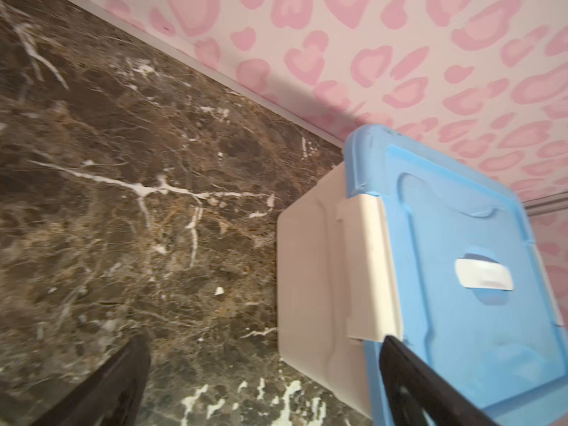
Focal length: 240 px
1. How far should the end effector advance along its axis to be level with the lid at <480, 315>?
Approximately 89 millimetres
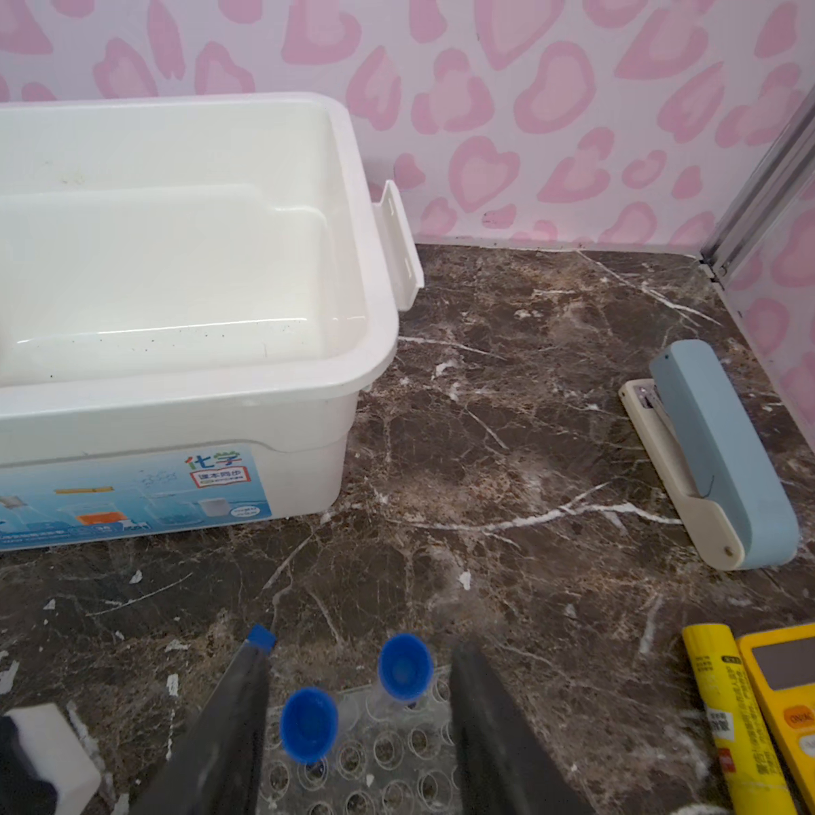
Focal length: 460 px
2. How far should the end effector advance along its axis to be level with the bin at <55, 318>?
Approximately 319 millimetres
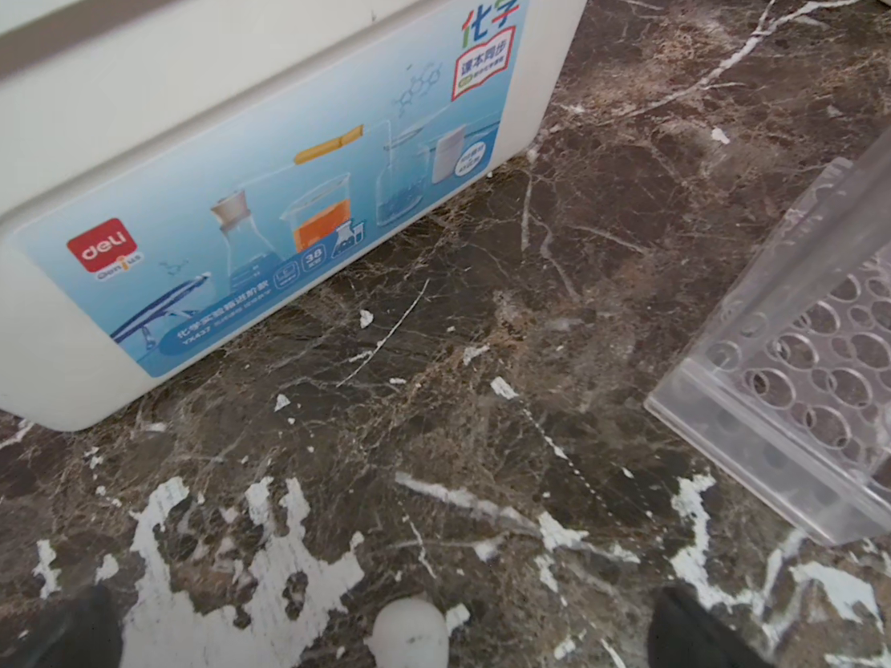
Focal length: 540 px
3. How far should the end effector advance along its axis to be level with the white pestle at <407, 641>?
Approximately 46 millimetres
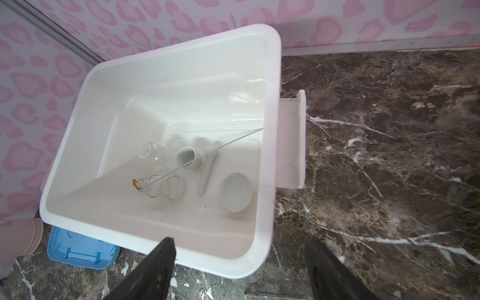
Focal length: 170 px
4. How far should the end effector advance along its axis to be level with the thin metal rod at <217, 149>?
Approximately 259 millimetres
